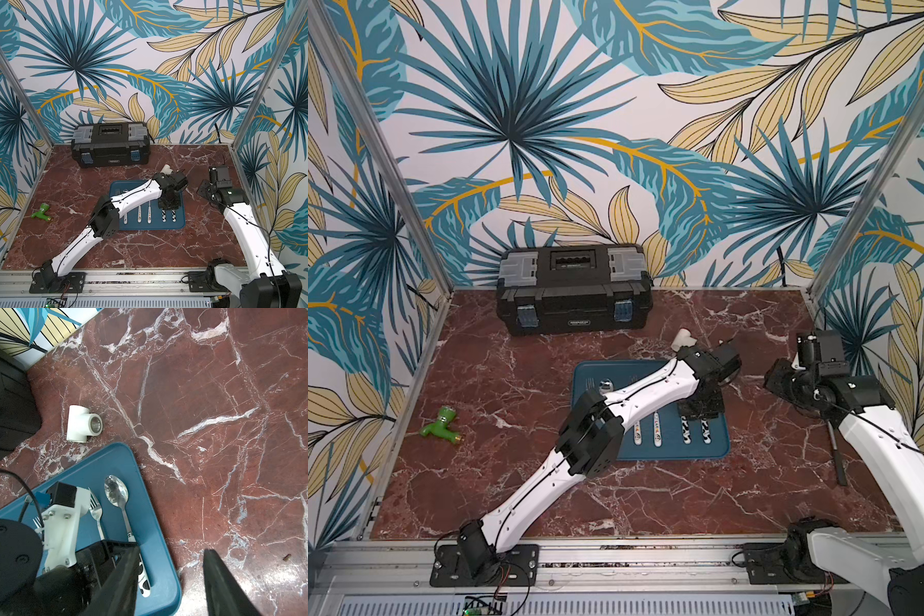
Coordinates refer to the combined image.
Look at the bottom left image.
To reach the white tee fitting near (82, 423), the hand has to go left.
Along the tool axis, the white tee fitting near (82, 423) sits beyond the tool tip by 9.3 in.
